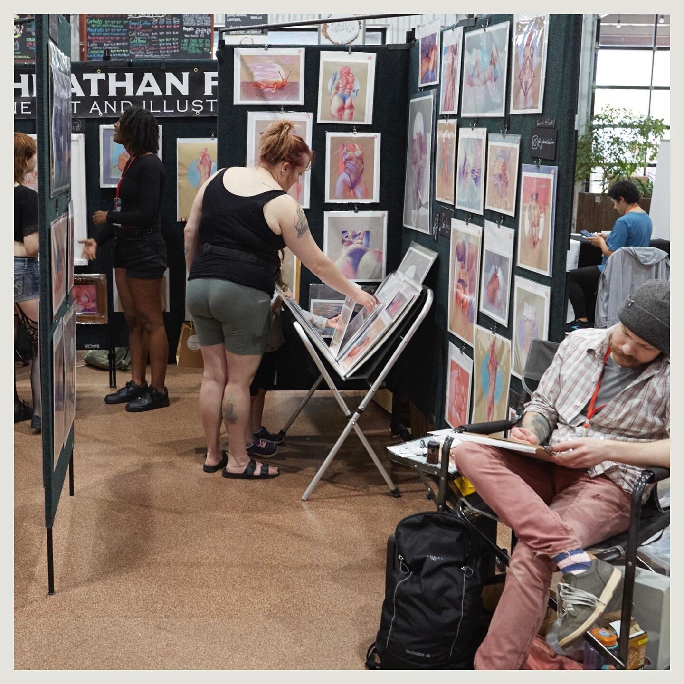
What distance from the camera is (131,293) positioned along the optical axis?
16.8 feet

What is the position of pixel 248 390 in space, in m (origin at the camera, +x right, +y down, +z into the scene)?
(-0.44, 0.23, 3.95)

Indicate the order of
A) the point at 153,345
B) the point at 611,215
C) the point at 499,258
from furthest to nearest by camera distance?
the point at 611,215 > the point at 153,345 > the point at 499,258

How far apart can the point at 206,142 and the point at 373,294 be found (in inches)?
69.3

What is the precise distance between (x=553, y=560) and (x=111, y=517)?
2067mm

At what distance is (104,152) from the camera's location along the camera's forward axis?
5.48m

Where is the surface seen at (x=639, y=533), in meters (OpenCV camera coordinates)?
(0.80, 0.52, 2.27)

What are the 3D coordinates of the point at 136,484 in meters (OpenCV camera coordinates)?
(-0.97, 0.68, 3.99)

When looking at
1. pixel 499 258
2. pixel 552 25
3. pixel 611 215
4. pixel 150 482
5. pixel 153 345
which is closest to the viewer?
pixel 552 25

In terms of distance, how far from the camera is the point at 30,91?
5.53 metres

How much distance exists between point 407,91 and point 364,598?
2709 millimetres

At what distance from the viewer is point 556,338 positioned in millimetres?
2902

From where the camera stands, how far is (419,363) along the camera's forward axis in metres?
4.38

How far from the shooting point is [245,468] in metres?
4.08

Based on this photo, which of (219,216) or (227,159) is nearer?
(219,216)

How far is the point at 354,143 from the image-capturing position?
177 inches

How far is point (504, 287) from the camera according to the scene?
3.28 metres

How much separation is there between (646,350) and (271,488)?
2.12m

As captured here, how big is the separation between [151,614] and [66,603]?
12.3 inches

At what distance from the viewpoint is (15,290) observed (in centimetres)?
413

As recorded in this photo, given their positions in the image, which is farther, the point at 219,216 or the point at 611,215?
the point at 611,215

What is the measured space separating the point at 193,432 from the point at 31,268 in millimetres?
1283

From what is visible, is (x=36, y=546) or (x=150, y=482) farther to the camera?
(x=150, y=482)
